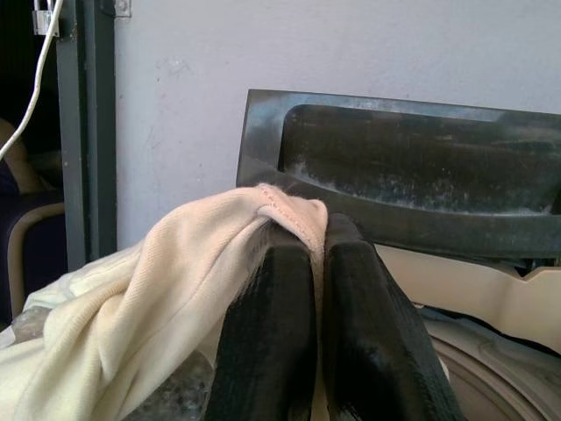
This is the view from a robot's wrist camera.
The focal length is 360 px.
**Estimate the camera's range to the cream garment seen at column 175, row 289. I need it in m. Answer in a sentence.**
In this image, the depth of the cream garment seen at column 175, row 289 is roughly 0.098 meters.

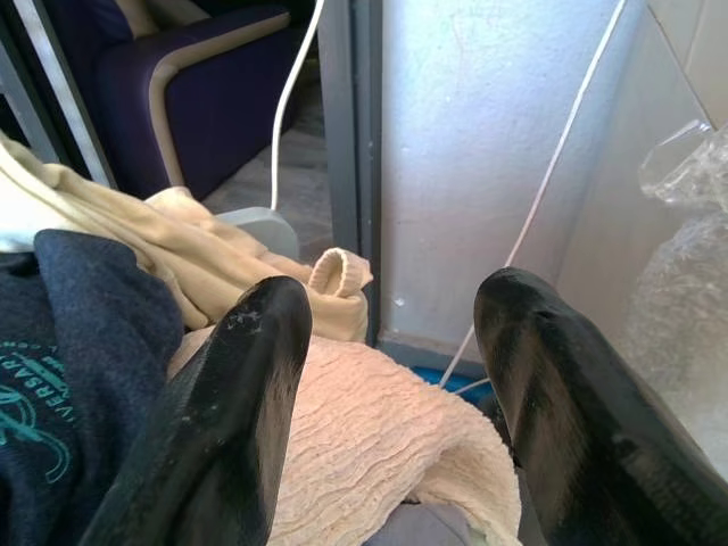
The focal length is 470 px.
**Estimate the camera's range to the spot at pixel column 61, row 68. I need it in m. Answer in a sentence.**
In this image, the depth of the spot at pixel column 61, row 68 is roughly 1.054 meters.

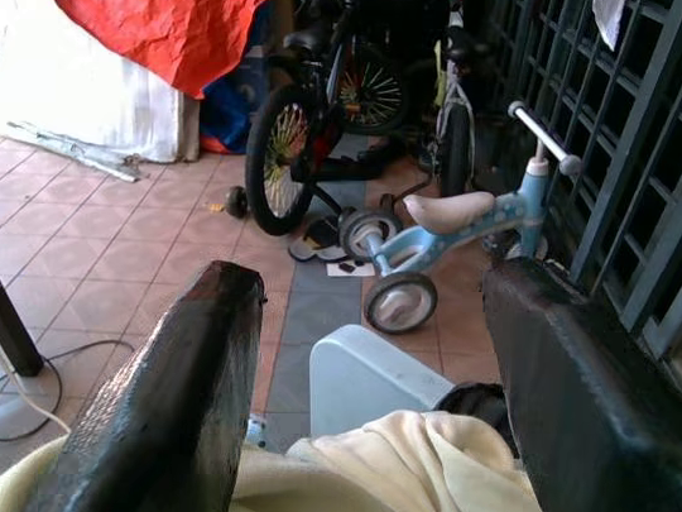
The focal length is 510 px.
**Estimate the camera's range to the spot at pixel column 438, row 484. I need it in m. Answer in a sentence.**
In this image, the depth of the spot at pixel column 438, row 484 is roughly 0.181 meters.

